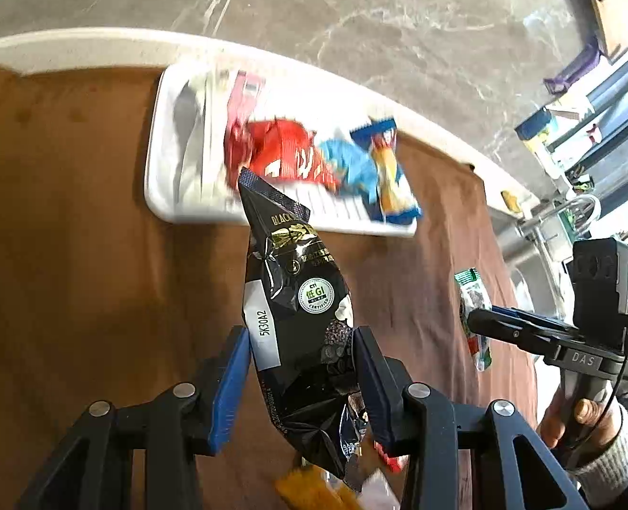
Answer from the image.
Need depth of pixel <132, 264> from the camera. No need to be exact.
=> 17 cm
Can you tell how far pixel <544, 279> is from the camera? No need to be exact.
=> 94 cm
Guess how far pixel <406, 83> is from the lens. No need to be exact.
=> 37 cm
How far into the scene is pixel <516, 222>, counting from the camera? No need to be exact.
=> 84 cm
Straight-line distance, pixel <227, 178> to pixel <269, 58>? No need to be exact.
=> 18 cm
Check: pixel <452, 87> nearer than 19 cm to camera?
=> nope
